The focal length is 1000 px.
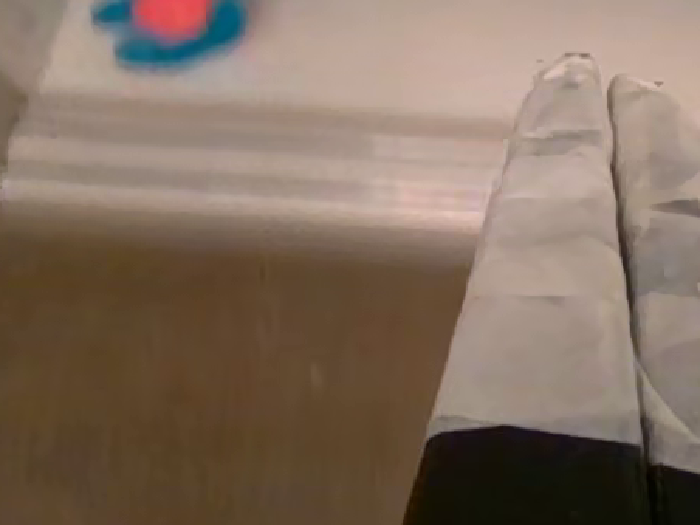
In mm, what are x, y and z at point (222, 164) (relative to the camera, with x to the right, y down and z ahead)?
(-107, -87, 895)

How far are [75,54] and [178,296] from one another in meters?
0.240

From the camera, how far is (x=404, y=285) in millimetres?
904

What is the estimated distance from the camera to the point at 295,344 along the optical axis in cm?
90.4

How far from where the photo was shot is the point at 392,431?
864mm

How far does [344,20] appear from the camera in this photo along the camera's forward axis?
35.87 inches

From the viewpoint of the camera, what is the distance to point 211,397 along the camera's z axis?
901 millimetres

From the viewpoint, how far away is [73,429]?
913 millimetres

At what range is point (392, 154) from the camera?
870 mm

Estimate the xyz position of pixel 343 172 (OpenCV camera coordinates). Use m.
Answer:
(-0.003, -0.079, 0.873)

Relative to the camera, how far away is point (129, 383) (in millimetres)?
918

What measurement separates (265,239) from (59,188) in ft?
0.595

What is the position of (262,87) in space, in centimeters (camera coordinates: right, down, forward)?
(-7.5, -15.7, 90.2)

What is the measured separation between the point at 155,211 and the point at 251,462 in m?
0.229

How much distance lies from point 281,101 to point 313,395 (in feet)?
0.843

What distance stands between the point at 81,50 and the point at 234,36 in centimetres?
16.0

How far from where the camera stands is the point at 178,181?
0.897 meters

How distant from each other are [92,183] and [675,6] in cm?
54.2
